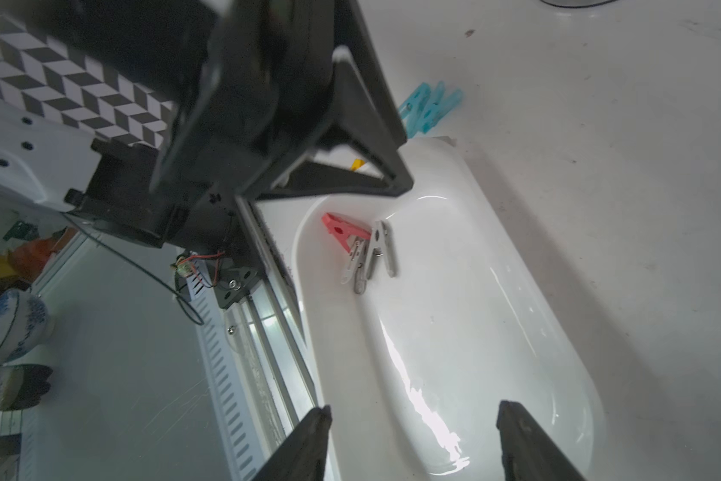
how far is the red clothespin off the gripper centerline, left or right (cm)? Round it.
Answer: Looks like 5 centimeters left.
how much further forward from the fingertips to the red clothespin
Answer in cm. Round it.
Answer: Around 20 centimeters to go.
